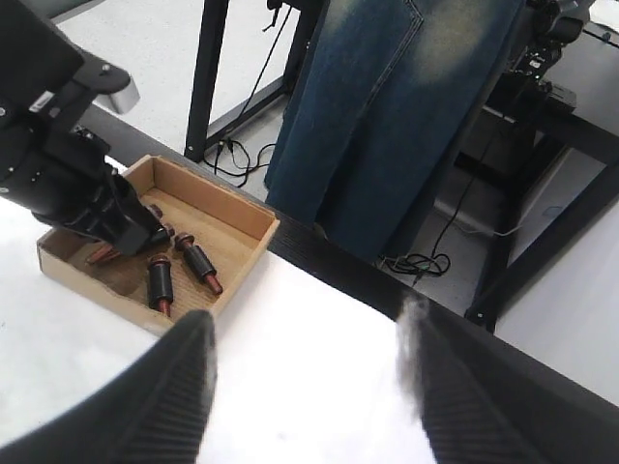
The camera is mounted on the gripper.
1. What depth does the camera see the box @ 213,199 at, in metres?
Its depth is about 0.502m.
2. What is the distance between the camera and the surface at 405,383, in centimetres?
Depth: 43.7cm.
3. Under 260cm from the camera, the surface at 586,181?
yes
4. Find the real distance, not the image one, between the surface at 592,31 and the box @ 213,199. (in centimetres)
Roughly 177.1cm in a straight line.
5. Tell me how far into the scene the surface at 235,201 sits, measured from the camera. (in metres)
About 0.494m.
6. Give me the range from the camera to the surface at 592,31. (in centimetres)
The surface at 592,31 sits about 171.9cm away.
